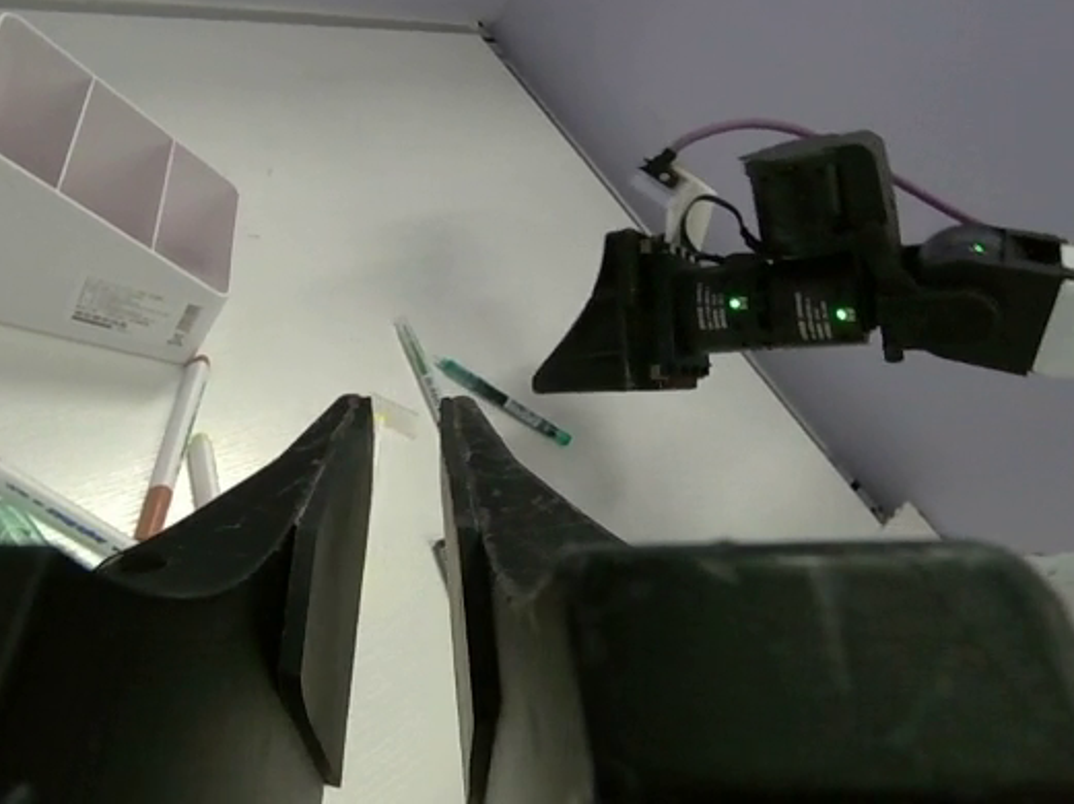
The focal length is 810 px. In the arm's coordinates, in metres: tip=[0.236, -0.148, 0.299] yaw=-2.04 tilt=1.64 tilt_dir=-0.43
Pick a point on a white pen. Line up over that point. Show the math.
White pen: at (13, 485)
Spot straight below the gripper: (92, 781)
Offset right in the image ≈ -0.072 m
Offset up in the image ≈ 0.120 m
Image right, in the arm's axes = (cos(yaw), sin(yaw)) = (cos(-2.04), sin(-2.04)) = (-0.452, -0.892)
Image up, in the arm's axes = (-sin(yaw), cos(yaw)) = (0.892, -0.452)
Move = offset right × image right + offset up × image up = -0.072 × (-0.452, -0.892) + 0.120 × (0.892, -0.452) = (0.140, 0.010) m
New position = tip + move = (0.236, -0.148) + (0.140, 0.010) = (0.376, -0.138) m
Distance to move = √(0.140² + 0.010²) = 0.140 m
Lined up to begin with (within 0.02 m)? 0.140 ≥ 0.02, so no
